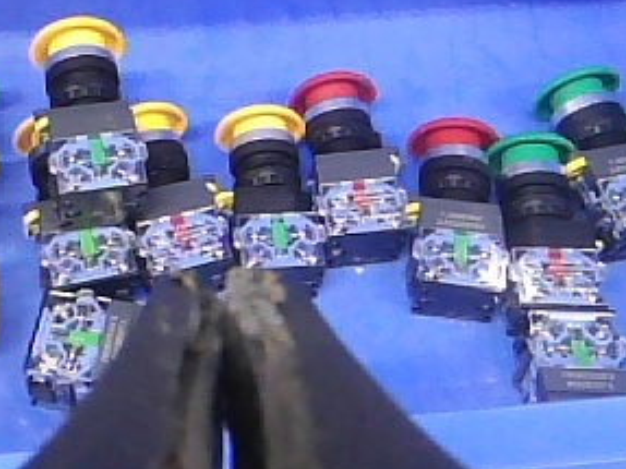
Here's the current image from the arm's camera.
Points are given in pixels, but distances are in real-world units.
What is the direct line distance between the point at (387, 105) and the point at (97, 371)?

188mm.

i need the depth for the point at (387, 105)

488mm.

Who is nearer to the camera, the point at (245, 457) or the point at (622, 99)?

The point at (245, 457).

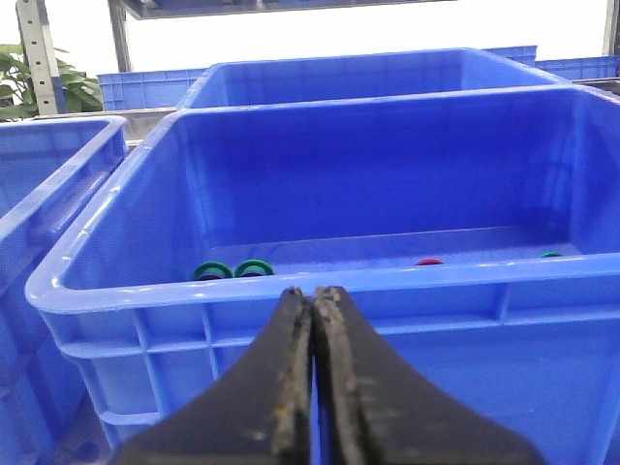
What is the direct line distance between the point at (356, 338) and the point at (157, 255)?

305mm.

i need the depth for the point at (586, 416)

254mm.

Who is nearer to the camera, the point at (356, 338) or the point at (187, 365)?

The point at (356, 338).

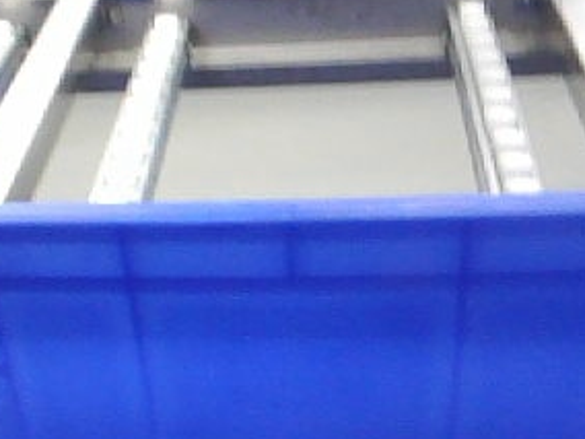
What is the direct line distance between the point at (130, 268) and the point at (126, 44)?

705mm.

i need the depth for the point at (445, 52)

1079mm.

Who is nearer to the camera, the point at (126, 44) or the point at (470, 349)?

The point at (470, 349).

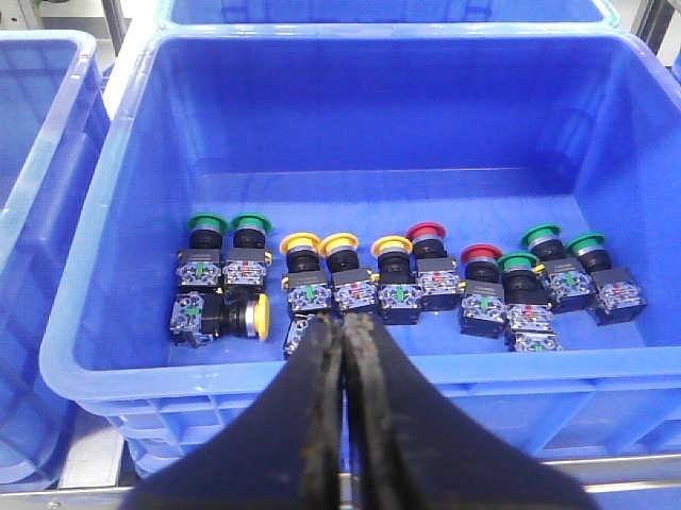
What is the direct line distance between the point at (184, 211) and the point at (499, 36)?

325mm.

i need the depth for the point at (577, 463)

368mm.

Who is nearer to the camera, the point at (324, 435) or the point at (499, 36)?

The point at (324, 435).

